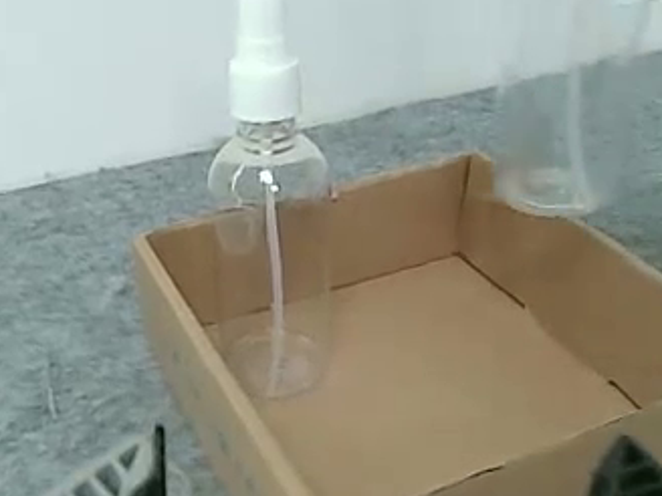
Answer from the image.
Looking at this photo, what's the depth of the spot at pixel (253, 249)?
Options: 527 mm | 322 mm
322 mm
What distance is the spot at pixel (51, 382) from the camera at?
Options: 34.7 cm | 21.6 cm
34.7 cm
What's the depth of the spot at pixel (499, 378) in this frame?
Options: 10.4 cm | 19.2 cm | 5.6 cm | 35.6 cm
35.6 cm
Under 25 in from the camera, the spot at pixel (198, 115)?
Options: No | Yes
Yes
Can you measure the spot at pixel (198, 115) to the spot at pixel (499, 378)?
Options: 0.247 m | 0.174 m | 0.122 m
0.247 m
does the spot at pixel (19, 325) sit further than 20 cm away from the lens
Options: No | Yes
Yes
